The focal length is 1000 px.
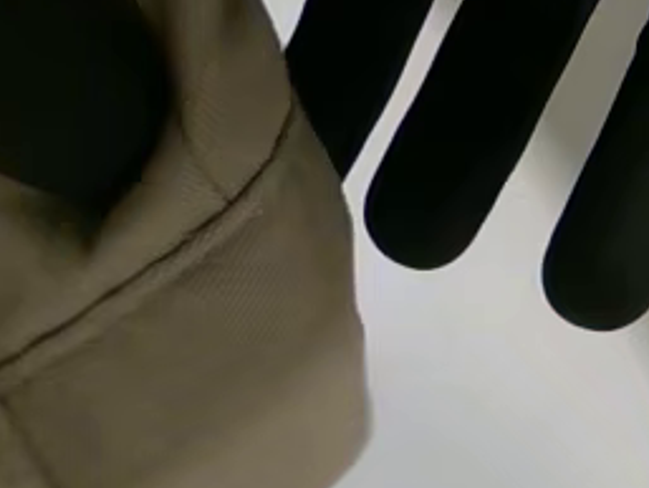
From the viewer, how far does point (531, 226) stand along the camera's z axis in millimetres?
644

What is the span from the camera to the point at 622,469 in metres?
0.589

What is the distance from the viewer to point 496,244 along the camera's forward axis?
24.14 inches

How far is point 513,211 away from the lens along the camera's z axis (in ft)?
2.086

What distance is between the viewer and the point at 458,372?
52.8 cm
